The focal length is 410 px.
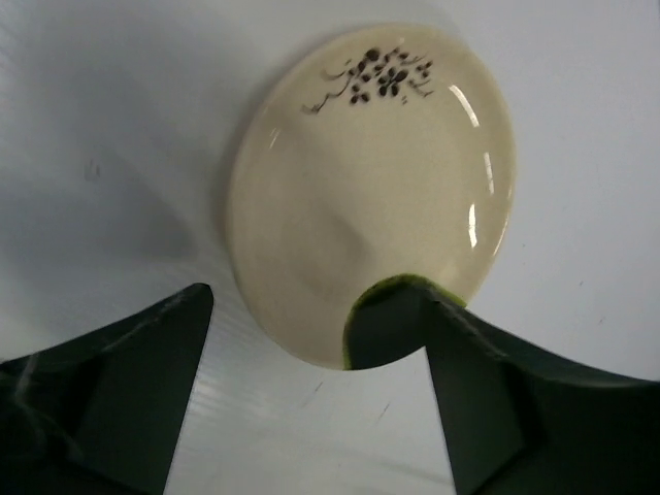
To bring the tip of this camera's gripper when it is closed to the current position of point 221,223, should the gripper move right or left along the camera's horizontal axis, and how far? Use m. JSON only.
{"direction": "left", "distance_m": 0.037}

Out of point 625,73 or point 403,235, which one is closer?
point 403,235

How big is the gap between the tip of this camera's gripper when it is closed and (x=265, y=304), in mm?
35

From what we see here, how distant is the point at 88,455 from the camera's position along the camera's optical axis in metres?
0.078

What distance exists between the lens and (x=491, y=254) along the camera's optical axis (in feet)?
0.781

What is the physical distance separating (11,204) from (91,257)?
0.028m

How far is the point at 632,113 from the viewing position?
28.8 cm

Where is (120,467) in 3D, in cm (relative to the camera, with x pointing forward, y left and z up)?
(8.9, 4.7, -4.8)

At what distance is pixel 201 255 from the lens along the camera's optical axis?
0.530ft

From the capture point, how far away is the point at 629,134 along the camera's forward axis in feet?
0.967

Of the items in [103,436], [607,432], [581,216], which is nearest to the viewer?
[607,432]

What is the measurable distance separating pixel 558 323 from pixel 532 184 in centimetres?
15.2

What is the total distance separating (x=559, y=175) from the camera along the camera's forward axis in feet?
0.880

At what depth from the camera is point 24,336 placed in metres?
0.139

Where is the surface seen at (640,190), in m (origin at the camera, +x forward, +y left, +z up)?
(0.336, -0.261, 0.051)

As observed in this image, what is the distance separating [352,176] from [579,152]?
0.614 feet

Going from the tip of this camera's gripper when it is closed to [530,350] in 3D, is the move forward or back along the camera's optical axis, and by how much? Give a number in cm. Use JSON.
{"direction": "back", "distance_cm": 6.0}

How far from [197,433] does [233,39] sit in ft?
0.562

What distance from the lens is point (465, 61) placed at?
0.586 feet

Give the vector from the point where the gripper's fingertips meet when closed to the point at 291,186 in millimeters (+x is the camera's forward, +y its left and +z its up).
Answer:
(13, 9, 43)

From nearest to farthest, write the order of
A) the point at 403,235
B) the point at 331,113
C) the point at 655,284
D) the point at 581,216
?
the point at 331,113 → the point at 403,235 → the point at 581,216 → the point at 655,284

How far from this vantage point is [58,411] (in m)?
0.069

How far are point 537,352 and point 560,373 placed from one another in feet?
0.055

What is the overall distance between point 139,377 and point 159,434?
0.023 m

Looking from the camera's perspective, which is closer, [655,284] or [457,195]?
[457,195]

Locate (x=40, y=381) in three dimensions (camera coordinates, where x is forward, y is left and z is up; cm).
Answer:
(6.5, 4.7, -2.1)

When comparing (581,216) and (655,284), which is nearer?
(581,216)
